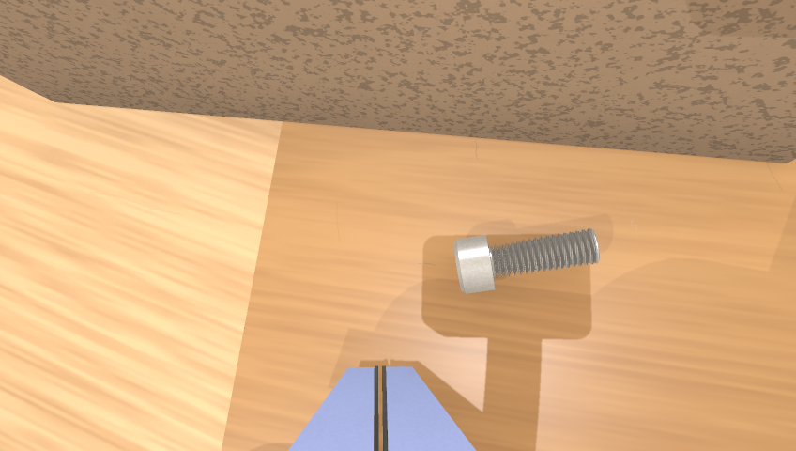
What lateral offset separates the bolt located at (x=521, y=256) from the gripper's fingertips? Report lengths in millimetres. Right 39 mm.
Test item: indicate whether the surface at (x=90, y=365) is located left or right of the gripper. Left.
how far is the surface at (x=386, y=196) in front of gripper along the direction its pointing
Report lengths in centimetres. 4.0 cm.
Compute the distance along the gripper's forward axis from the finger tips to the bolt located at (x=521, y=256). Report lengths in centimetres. 1.2 cm.
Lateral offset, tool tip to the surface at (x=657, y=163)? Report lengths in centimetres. Right 8.1 cm.
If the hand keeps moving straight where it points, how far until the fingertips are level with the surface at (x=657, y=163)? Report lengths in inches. 1.2 in.
